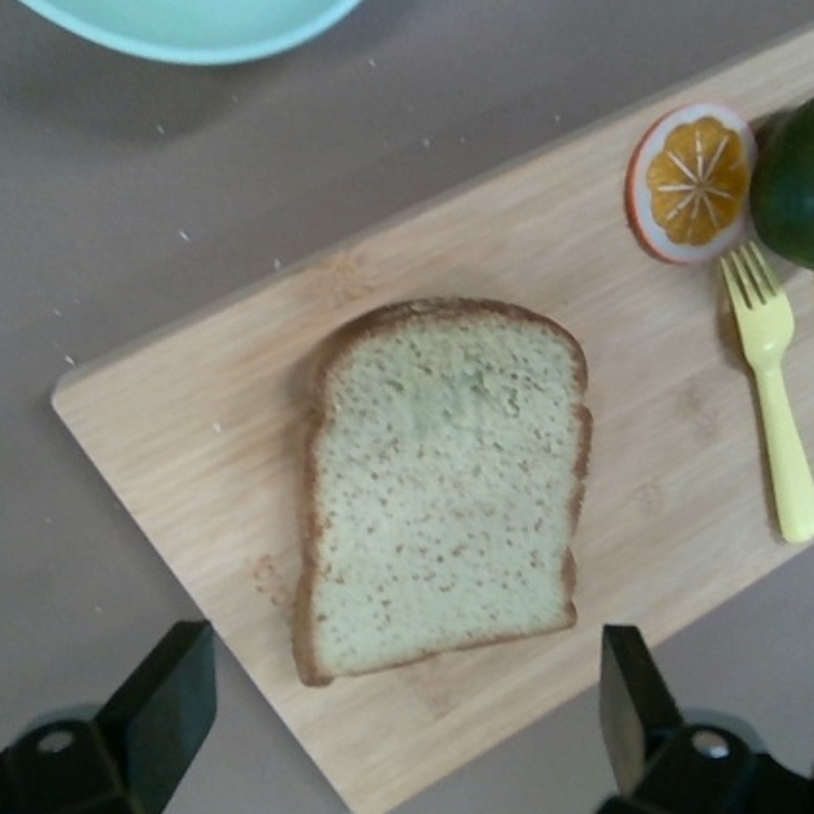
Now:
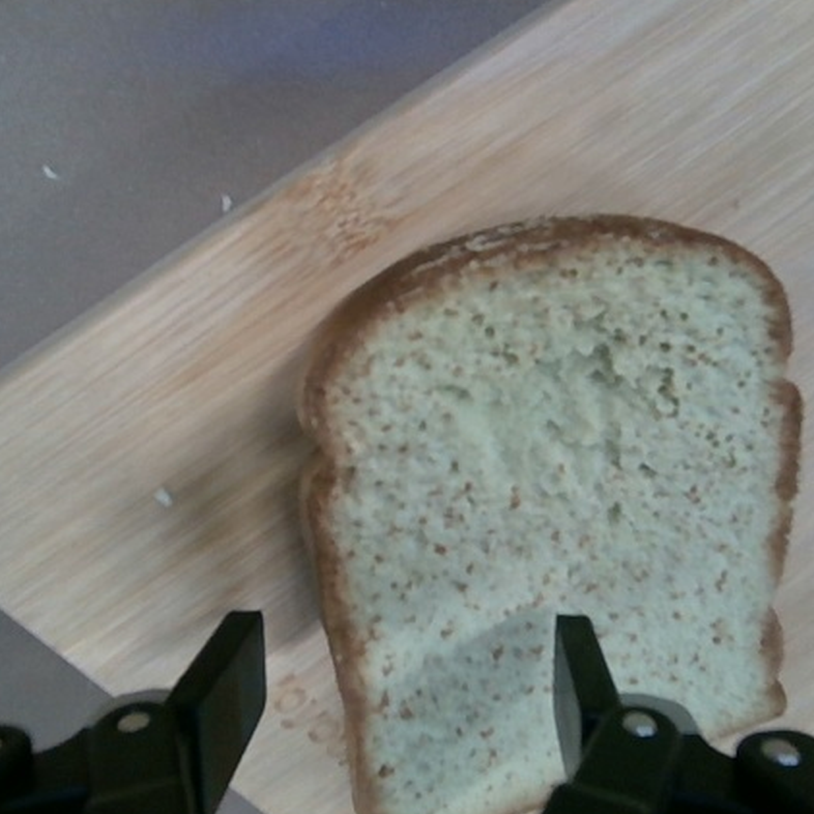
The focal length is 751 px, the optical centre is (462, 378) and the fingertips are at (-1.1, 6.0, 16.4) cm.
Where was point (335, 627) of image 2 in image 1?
[307, 515]
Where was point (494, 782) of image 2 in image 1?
[386, 639]
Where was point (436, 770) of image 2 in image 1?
[352, 623]
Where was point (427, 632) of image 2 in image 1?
[360, 527]
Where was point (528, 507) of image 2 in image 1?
[427, 458]
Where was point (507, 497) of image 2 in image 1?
[416, 450]
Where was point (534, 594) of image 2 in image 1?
[425, 513]
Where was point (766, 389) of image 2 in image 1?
[570, 409]
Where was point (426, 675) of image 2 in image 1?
[355, 556]
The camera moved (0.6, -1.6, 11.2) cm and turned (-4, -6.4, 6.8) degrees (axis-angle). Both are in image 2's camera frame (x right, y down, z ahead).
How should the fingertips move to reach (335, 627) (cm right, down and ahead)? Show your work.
In image 1: (307, 515)
Lens distortion: small
With the camera's turn undone = (307, 515) rotated by (4, 6.4, -6.8) degrees = (408, 472)
Shift in y = 472 - 627 = -155 px
Pixels from centre = 472 - 378 = 94 px
Depth = (focal length * move down - pixels from centre * move ahead) / shift = (751 * (-1.6) - 94 * 11.2) / (-155) = (-1201.6 - 1052.8) / (-155) = -2254.4 / (-155) = 14.5 cm
Right of the camera = (x - centre x) * depth / focal length = (335 - 462) * 14.5 / 751 = -2.5 cm
Down from the camera = (y - centre y) * depth / focal length = (627 - 378) * 14.5 / 751 = 4.8 cm
From the fingertips = (right, down, depth) - fingertips = (-2.5, 4.8, 14.5) - (-1.1, 6.0, 16.4) = (-1.4, -1.2, -1.9) cm
Is that point where the fingertips would close? maybe
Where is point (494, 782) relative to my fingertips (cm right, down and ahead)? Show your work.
In image 1: (386, 639)
Lens distortion: small
With the camera's turn undone = (386, 639) rotated by (4, 6.4, -6.8) degrees = (498, 583)
Shift in y = 583 - 782 = -199 px
Pixels from centre = 583 - 378 = 205 px
Depth = (focal length * move down - pixels from centre * move ahead) / shift = (751 * (-1.6) - 205 * 11.2) / (-199) = (-1201.6 - 2296) / (-199) = -3497.6 / (-199) = 17.6 cm
Right of the camera = (x - centre x) * depth / focal length = (494 - 462) * 17.6 / 751 = 0.7 cm
Down from the camera = (y - centre y) * depth / focal length = (782 - 378) * 17.6 / 751 = 9.5 cm
From the fingertips = (right, down, depth) - fingertips = (0.7, 9.5, 17.6) - (-1.1, 6.0, 16.4) = (1.8, 3.5, 1.2) cm
Is that point where the fingertips would close? no
